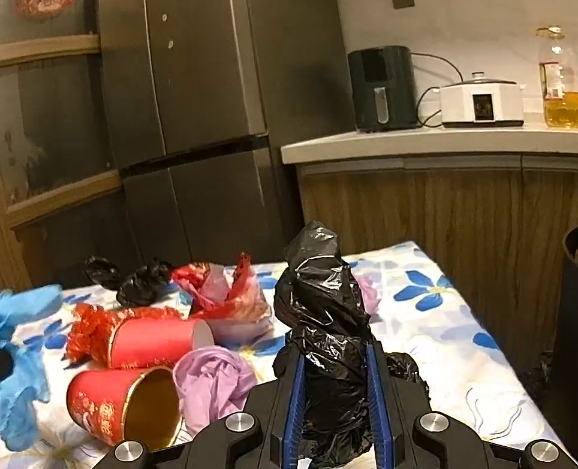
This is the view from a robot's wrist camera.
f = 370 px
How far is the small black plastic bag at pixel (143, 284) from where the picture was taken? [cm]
47.8 centimetres.
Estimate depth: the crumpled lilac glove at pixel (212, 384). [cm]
The depth is 25.3 centimetres.
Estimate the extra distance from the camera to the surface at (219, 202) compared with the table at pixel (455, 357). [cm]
I'd say 78.0 centimetres.
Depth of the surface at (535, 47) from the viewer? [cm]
I'd estimate 97.4 centimetres.
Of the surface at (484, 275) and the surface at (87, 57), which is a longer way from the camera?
The more distant is the surface at (87, 57).
